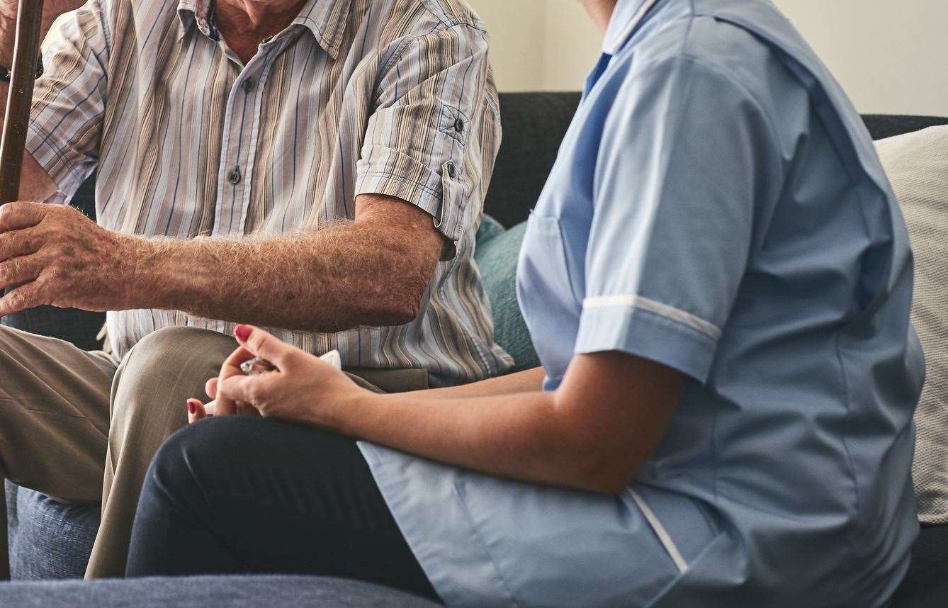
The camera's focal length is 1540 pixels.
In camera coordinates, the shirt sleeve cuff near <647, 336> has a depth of 1.3 metres.
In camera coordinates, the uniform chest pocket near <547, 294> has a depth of 1.5 metres.
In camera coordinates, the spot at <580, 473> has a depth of 1.4 metres.
